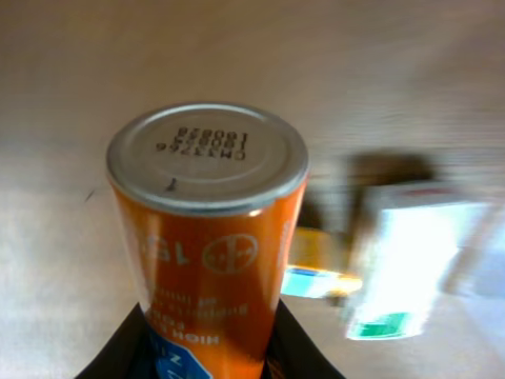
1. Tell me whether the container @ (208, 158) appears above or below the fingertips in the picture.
Above
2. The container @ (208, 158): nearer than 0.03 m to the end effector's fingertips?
No
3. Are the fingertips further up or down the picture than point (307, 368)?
Up
